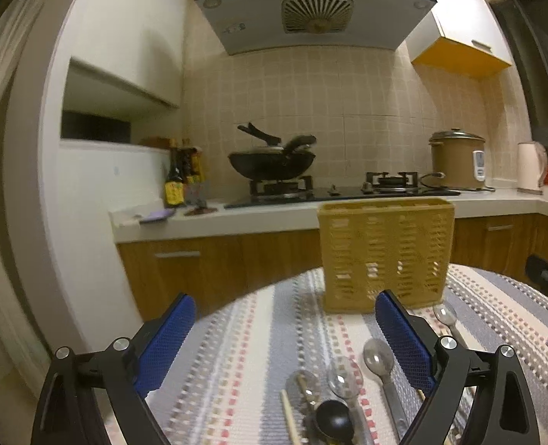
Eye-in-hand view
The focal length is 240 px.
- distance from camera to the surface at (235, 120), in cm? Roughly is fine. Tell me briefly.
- The camera is separated from the surface at (235, 120) by 107 centimetres.
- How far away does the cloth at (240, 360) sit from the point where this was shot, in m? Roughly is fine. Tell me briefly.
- The cloth at (240, 360) has a depth from the camera of 0.24 metres.
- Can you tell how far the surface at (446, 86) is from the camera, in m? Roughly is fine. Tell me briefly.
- The surface at (446, 86) is at a depth of 0.91 metres.
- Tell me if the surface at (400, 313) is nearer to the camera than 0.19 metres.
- Yes.
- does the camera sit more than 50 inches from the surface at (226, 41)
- No.
